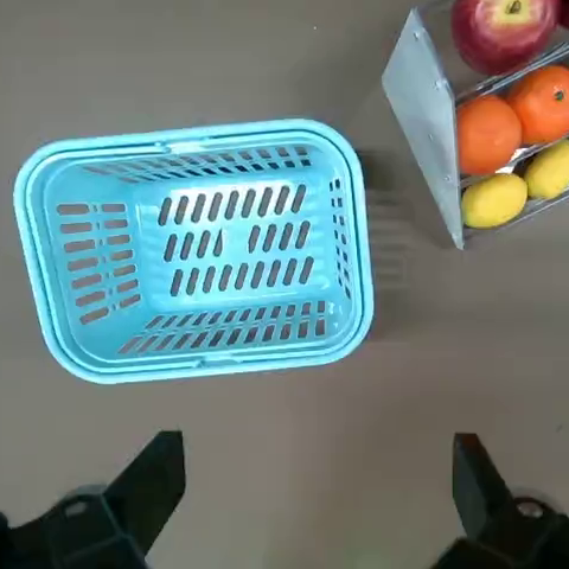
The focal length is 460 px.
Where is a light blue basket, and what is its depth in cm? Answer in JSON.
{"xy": [195, 251], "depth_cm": 60.9}
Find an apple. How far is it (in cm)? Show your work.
Pixel: (498, 34)
Opposite edges: (453, 37), (549, 37)
Span in the image = 549 - 453 = 96 px
Actual span ≈ 7.0 cm
Distance = focal length × actual span / span in the image = 460 × 7.0 / 96 = 33.5 cm
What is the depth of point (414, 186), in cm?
60.1
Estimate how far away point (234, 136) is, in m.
0.417
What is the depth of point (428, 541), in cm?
70.0
